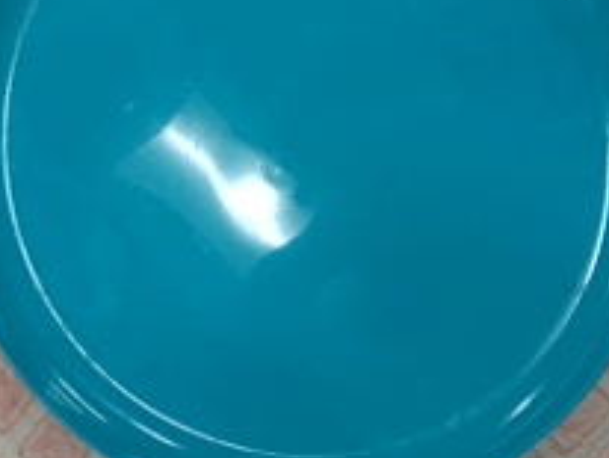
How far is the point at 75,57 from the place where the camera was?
0.228m

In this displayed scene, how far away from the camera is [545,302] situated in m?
0.210

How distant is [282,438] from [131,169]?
0.078 metres

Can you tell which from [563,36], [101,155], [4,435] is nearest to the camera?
[563,36]

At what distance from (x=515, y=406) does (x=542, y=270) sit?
0.108 ft

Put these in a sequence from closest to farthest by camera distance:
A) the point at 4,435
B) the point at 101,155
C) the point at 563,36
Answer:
the point at 563,36 → the point at 101,155 → the point at 4,435

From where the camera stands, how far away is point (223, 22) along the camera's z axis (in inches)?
8.62

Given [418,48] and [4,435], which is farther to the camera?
[4,435]

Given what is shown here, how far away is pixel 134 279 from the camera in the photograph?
0.234 metres

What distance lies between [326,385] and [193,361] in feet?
0.116

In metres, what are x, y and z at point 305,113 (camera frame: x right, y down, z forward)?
(0.000, -0.028, 0.218)

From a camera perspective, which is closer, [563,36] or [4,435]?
[563,36]

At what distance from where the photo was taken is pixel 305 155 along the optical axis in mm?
219

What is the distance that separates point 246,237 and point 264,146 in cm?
2.3

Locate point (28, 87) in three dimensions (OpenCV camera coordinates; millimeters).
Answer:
(-71, -36, 232)

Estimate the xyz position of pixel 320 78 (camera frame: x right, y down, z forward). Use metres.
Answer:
(0.004, -0.036, 0.216)

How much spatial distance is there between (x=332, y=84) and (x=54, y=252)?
3.38 inches

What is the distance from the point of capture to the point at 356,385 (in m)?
0.225

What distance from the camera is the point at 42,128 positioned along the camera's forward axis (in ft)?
0.764

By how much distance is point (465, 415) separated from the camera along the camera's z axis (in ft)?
0.717

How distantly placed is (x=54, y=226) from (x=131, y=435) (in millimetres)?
58

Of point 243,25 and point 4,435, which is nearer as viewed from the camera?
point 243,25

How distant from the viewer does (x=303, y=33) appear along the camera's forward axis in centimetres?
21.5
